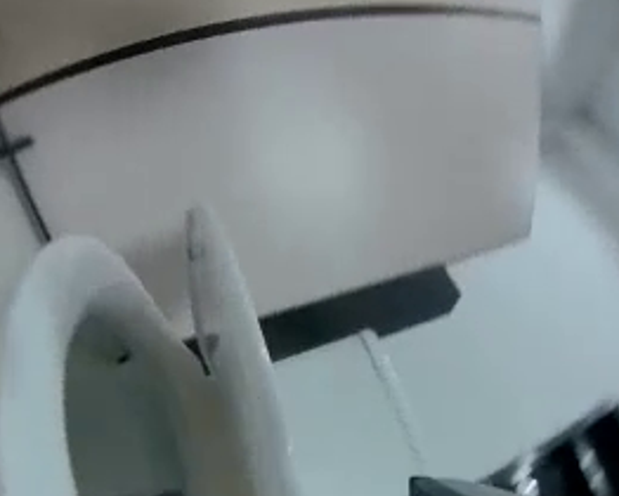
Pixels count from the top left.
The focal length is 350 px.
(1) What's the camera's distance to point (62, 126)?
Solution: approx. 83.5 cm
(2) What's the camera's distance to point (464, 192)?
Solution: approx. 130.0 cm
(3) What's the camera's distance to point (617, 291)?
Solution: approx. 296.4 cm
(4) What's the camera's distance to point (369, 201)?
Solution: approx. 119.8 cm
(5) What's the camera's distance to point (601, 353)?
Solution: approx. 255.1 cm
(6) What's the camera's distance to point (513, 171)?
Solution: approx. 133.7 cm
